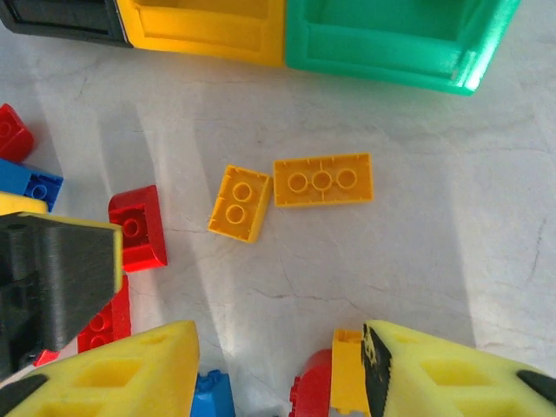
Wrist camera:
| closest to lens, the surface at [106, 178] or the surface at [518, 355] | the surface at [518, 355] |
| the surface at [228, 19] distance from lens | 22 centimetres |
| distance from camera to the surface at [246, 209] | 23 centimetres |
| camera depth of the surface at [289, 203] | 23 centimetres |
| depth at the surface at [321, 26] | 21 centimetres |
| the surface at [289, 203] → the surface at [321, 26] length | 11 centimetres |
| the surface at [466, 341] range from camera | 22 centimetres |
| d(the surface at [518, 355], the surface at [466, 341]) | 3 centimetres |
